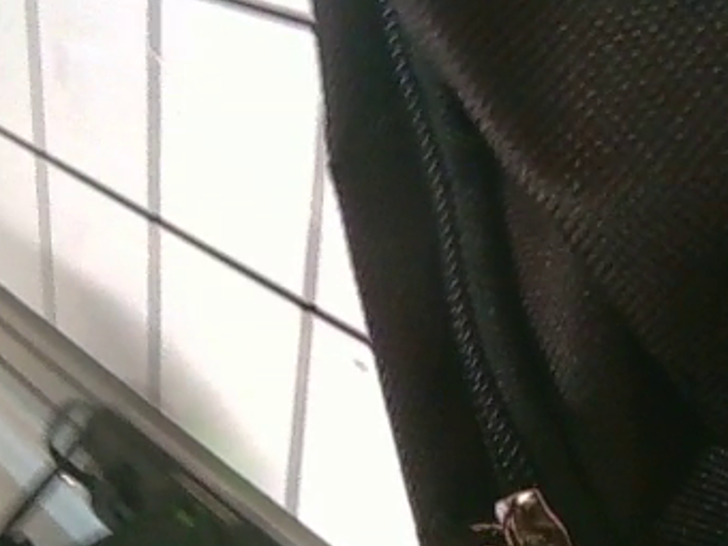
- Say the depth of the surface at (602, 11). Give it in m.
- Maybe 0.07 m.
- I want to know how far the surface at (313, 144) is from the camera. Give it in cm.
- Close to 29 cm.
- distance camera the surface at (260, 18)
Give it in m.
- About 0.30 m.
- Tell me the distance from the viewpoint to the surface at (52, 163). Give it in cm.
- The camera is 43 cm from the surface at (52, 163).
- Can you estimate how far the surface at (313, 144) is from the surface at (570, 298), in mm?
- 218 mm or so.
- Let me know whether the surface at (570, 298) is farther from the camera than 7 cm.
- yes
